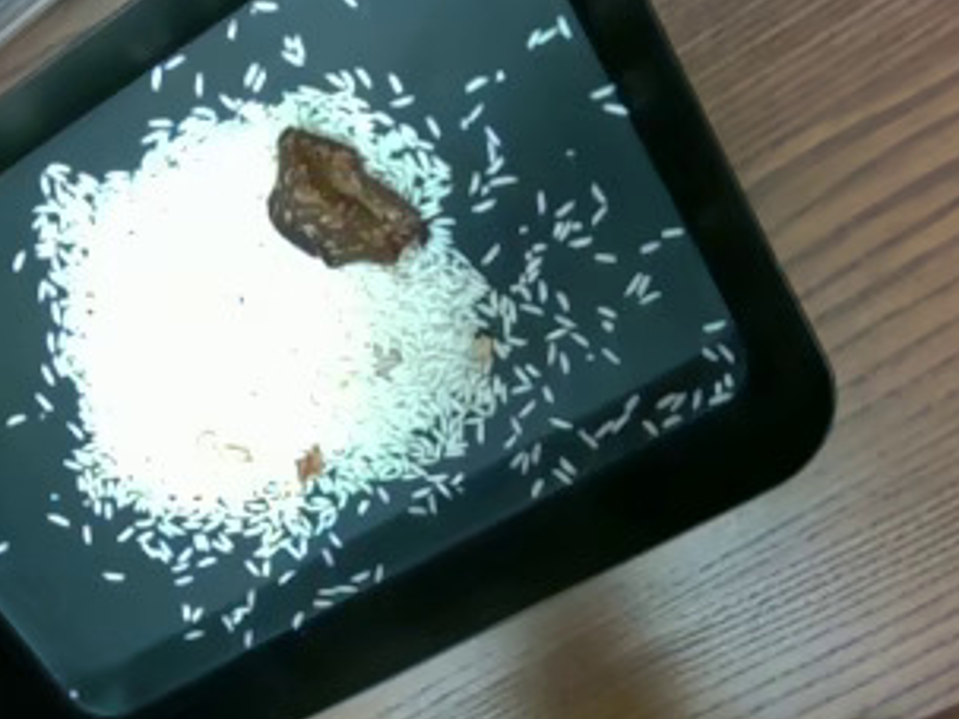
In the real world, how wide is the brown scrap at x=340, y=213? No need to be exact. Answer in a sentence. It measures about 1 inch.
